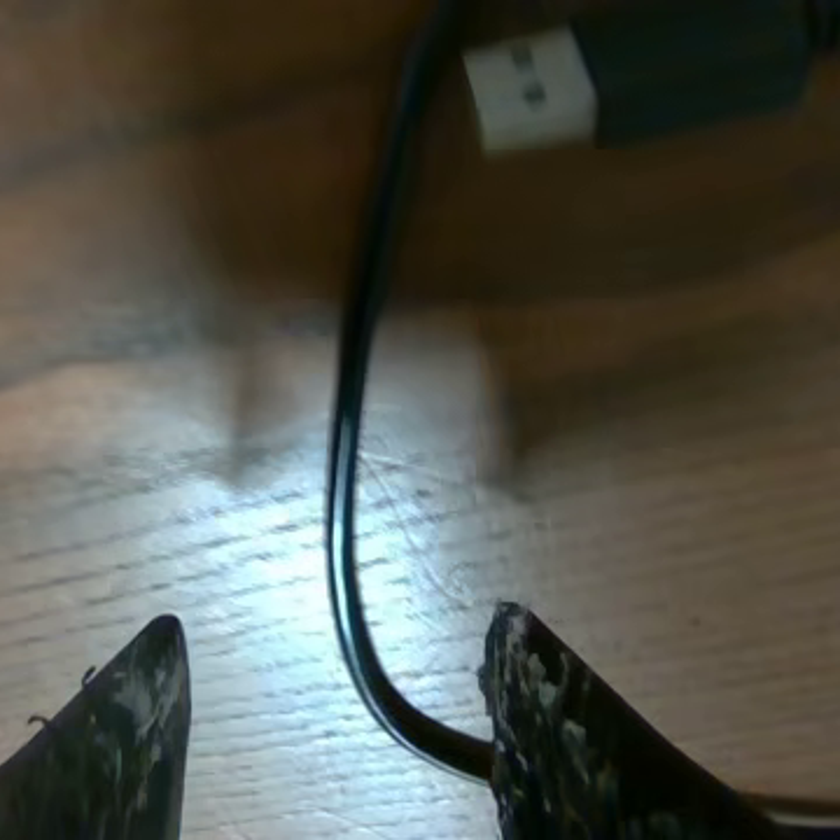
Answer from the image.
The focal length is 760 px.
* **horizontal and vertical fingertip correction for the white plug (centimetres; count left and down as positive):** -2.5, -7.1
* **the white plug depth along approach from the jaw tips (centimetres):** 2.8
